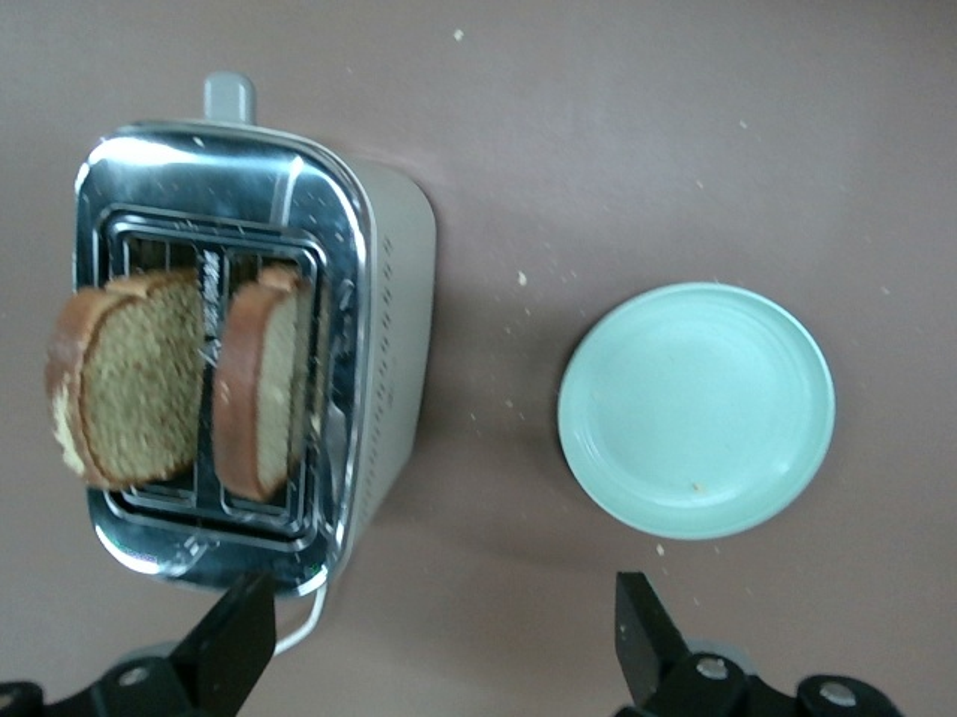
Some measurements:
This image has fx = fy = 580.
[INFO] gripper nearer the blue plate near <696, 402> vs the toaster: toaster
[INFO] the slice near <124, 362> side relative to gripper (left/right): left
[INFO] the slice near <124, 362> up/down from approach axis (gripper frame) (centimetres): 5.4 up
